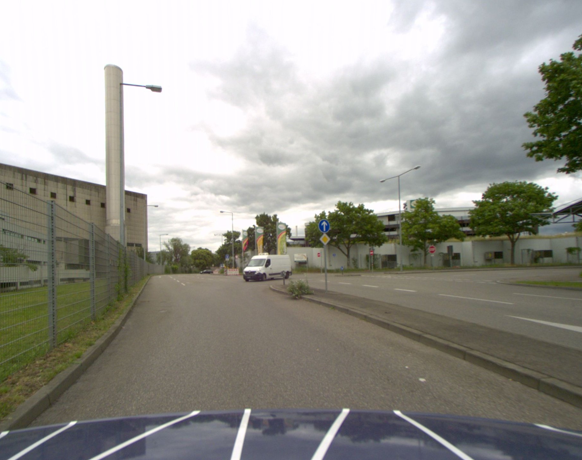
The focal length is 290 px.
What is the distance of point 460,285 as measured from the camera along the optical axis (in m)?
19.9

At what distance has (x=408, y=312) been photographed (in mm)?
9627

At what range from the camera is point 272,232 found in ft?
169

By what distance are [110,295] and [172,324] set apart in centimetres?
308

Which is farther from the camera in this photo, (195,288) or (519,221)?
(519,221)

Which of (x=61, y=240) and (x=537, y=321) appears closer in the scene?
(x=61, y=240)

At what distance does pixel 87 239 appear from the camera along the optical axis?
6.45m

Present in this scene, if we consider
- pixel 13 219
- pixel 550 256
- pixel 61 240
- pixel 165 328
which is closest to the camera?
pixel 13 219

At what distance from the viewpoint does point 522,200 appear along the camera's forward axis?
4893cm

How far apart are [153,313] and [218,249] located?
56567 mm

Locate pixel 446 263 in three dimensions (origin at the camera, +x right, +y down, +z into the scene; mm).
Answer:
(24659, 5642, 51433)

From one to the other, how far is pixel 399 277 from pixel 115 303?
85.0 feet

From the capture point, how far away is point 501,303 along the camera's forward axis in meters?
11.2

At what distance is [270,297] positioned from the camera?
45.9 ft

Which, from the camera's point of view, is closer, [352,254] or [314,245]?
[314,245]

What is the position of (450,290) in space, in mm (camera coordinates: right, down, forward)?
(8253, 3287, 16558)

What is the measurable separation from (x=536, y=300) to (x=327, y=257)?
3599 centimetres

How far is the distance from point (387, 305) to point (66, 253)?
1021 cm

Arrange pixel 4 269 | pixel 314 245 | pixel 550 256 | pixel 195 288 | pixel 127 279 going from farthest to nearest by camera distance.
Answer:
pixel 550 256
pixel 314 245
pixel 195 288
pixel 127 279
pixel 4 269

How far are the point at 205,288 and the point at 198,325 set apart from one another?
41.5 feet

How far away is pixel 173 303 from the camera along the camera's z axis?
12.2m

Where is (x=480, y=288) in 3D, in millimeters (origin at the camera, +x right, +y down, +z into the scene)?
(10388, 3367, 17784)

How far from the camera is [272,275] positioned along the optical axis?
87.7 ft
